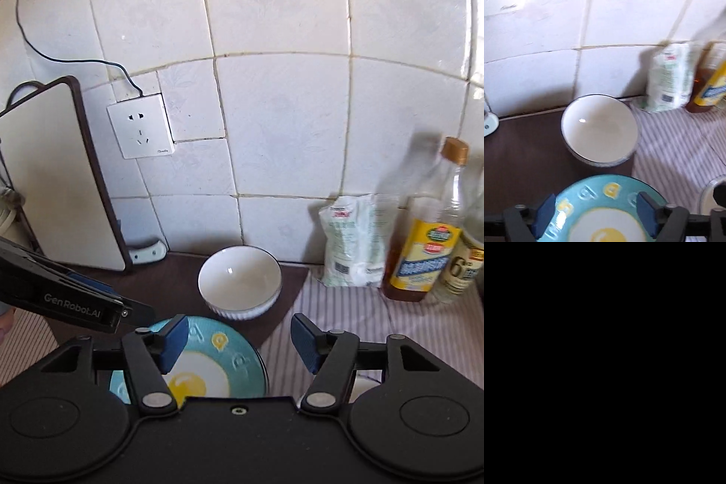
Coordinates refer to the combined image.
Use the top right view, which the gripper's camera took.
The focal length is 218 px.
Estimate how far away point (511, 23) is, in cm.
20.4
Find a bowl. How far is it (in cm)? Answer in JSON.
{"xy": [599, 130], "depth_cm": 37.7}
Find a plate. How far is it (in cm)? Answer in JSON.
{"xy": [606, 227], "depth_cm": 30.7}
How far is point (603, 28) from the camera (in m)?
0.247
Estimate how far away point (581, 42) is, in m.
0.260
